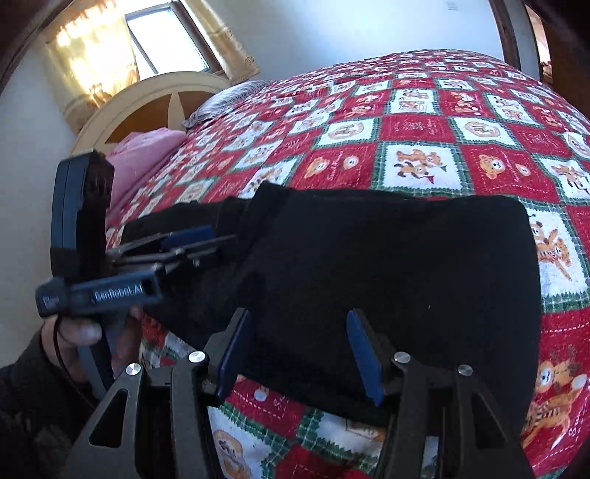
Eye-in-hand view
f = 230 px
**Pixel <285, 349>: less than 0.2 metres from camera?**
Yep

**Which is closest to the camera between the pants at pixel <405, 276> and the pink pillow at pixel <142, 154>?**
The pants

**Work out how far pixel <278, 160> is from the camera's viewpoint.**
0.312 metres

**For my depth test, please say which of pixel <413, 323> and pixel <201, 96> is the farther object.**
Pixel <201, 96>

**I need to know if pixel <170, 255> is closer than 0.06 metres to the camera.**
Nope

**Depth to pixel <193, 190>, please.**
0.374 metres

